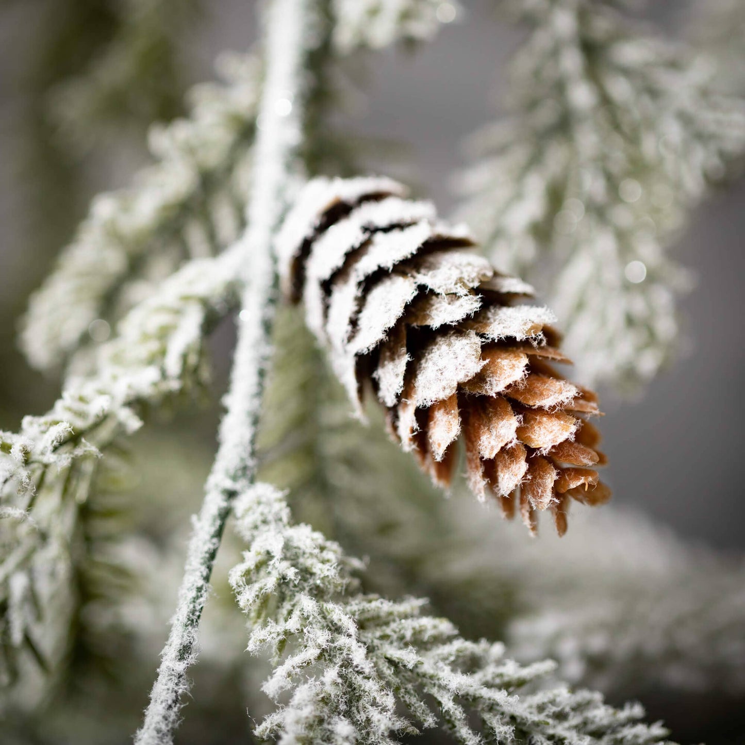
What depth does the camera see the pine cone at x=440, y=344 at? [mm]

82 mm.

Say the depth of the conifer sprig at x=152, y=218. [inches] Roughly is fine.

5 in.

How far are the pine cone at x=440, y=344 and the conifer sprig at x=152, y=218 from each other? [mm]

63 mm.

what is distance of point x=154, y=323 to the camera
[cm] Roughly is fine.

10 cm.

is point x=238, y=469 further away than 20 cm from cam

Nope.

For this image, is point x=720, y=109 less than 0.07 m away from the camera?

Nope.

